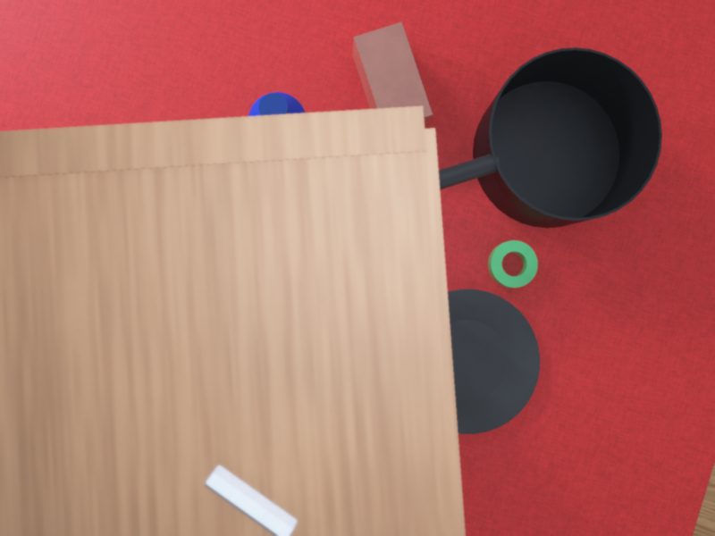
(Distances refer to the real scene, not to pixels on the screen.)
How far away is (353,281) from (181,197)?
6.0cm

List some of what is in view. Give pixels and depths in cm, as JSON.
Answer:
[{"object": "block", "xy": [390, 70], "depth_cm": 89.1}, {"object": "pot", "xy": [565, 140], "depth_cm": 95.7}]

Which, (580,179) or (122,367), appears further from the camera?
(580,179)

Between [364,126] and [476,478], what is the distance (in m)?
0.782

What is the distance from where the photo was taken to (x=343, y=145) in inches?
9.27

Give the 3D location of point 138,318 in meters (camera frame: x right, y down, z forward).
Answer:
(-0.069, 0.016, 0.231)

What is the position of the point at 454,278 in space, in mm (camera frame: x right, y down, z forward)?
(124, 13, 948)

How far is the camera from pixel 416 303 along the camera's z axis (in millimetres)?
235

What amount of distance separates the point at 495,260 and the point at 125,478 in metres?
0.748

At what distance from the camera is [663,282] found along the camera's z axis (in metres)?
0.956

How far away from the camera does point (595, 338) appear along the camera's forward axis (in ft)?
3.117

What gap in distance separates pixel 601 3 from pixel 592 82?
0.127m

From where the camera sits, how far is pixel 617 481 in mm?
943

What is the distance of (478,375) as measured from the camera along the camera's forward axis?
3.081 feet

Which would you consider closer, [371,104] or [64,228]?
[64,228]

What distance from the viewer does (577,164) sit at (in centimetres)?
95.6

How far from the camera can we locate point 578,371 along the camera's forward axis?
947 mm
